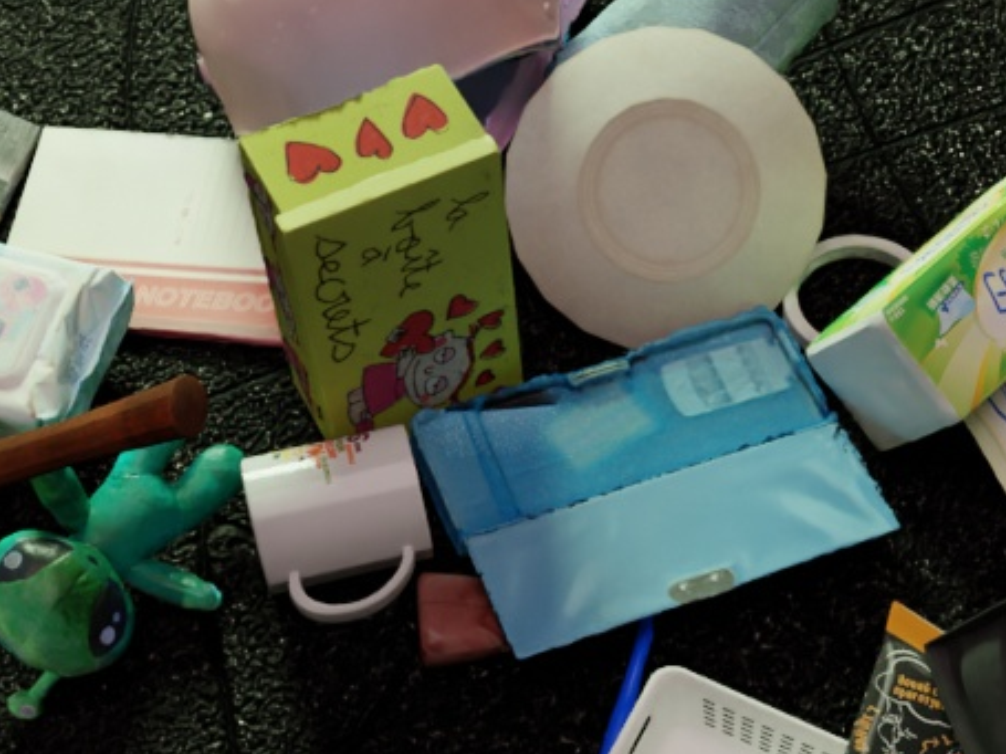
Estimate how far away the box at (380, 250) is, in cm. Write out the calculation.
Endpoints: (367, 92), (443, 409)
Real size ≈ 17.6 cm
Size in the image = √((443 − 367)² + (409 − 92)²) = 326 px
Focal length ≈ 2030 px
Distance from the camera = focal length × real size / size in the image = 2030 × 17.6 / 326 = 109.6 cm
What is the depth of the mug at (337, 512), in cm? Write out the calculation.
Endpoints: (322, 442), (359, 619)
Real size ≈ 9.8 cm
Size in the image = √((359 − 322)² + (619 − 442)²) = 181 px
Distance from the camera = focal length × real size / size in the image = 2030 × 9.8 / 181 = 109.9 cm
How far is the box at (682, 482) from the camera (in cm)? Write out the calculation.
Endpoints: (452, 544), (837, 414)
Real size ≈ 22.6 cm
Size in the image = √((837 − 452)² + (544 − 414)²) = 406 px
Distance from the camera = focal length × real size / size in the image = 2030 × 22.6 / 406 = 113.0 cm
